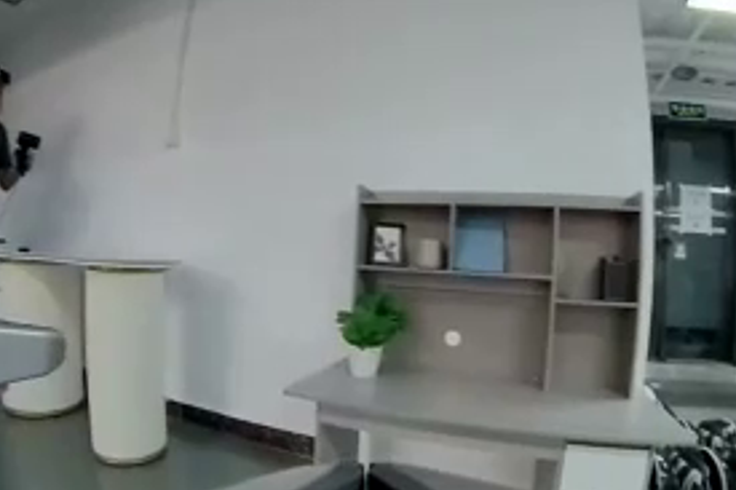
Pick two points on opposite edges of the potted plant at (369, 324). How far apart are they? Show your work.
True size ~ 23.0 cm
Edges: (348, 358), (388, 295)
Size in the image = sqrt((388 - 348)**2 + (358 - 295)**2) = 75 px
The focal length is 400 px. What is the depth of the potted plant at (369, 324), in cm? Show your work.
Depth = focal length * true size / size in the image = 400 * 23.0 / 75 = 122.7 cm
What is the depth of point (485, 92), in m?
1.277
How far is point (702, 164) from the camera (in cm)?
308.2
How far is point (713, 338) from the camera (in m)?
3.047
